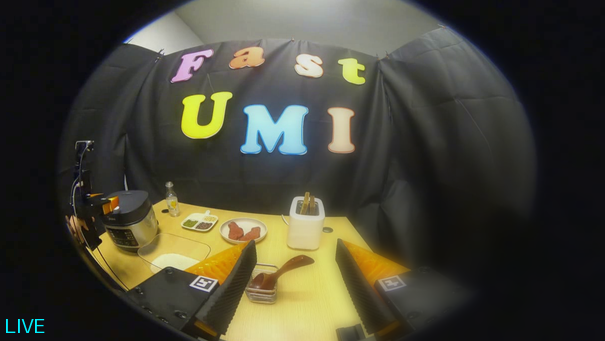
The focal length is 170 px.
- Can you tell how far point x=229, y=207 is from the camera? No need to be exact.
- 86 cm
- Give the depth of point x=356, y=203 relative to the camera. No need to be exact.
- 92 cm
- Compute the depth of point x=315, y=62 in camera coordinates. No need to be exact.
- 84 cm
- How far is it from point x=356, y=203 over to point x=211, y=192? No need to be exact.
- 88 cm
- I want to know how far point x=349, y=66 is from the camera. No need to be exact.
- 87 cm
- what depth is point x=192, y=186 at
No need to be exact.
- 80 cm
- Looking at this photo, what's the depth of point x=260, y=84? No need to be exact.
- 80 cm
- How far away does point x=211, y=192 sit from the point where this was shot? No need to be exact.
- 83 cm
